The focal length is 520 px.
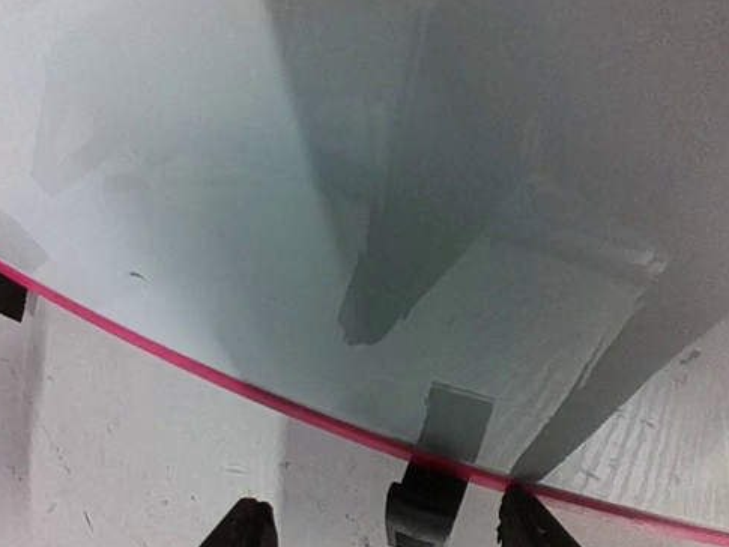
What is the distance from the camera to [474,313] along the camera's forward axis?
0.401ft

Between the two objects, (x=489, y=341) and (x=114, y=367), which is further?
(x=114, y=367)

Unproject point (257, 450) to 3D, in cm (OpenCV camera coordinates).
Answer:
(-2.9, 4.8, 13.4)

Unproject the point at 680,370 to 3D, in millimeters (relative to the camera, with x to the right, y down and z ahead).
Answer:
(75, 24, 106)

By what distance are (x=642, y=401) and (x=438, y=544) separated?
6.1 centimetres

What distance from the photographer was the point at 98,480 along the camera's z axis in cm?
15.0

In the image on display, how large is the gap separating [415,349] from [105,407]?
10.4 cm

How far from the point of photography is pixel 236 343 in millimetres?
139

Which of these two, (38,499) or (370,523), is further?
(38,499)

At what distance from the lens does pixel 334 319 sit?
0.434 ft

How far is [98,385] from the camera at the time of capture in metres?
0.153

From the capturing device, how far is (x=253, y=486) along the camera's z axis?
5.26 inches

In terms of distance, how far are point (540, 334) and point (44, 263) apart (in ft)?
0.552

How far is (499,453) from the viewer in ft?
0.382

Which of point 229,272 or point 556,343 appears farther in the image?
point 229,272

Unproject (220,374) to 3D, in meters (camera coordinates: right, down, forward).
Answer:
(-0.041, 0.028, 0.140)

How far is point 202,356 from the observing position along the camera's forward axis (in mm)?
142

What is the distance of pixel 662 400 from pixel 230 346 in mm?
113

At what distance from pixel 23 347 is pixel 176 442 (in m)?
0.081

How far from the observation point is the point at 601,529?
0.107m

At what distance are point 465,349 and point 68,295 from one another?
0.440ft
